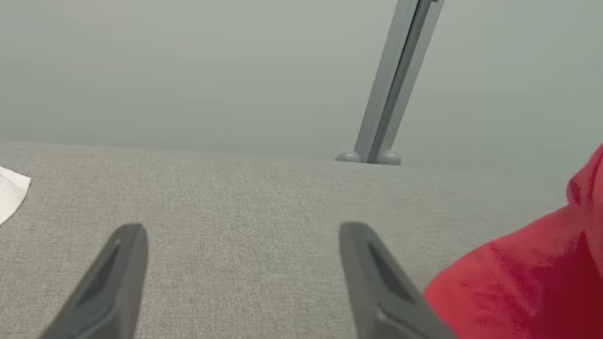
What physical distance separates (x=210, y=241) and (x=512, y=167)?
0.71 meters

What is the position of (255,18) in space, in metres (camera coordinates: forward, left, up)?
(0.645, 0.061, 0.195)

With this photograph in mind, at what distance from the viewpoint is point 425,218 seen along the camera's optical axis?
370 millimetres

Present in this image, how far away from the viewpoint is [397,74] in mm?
744

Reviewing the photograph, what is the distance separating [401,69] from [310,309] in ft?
1.82

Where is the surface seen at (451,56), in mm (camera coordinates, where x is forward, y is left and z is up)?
(745, -216, 164)

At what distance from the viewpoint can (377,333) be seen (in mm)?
80

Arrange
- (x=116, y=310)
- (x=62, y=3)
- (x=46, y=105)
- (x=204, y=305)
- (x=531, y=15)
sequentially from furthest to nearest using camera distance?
(x=531, y=15) → (x=46, y=105) → (x=62, y=3) → (x=204, y=305) → (x=116, y=310)

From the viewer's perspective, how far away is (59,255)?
0.832 ft

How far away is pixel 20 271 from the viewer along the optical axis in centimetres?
23.7

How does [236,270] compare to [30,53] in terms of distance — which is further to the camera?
[30,53]

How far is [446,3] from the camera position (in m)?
0.70

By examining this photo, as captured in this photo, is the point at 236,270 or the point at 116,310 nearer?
the point at 116,310

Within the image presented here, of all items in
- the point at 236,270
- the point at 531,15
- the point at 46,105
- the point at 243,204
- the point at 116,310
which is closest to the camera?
the point at 116,310

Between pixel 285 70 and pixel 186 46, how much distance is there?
138 millimetres

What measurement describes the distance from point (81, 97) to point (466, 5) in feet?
1.78

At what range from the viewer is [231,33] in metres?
0.65

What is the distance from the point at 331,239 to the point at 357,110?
1.483 feet

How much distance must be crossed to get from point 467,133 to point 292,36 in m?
0.34

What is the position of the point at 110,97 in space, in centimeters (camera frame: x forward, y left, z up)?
(65.1, 26.0, 9.8)

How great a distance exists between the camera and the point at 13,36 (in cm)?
58.6

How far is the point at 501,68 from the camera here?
77.1 cm

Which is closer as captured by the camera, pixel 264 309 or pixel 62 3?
pixel 264 309
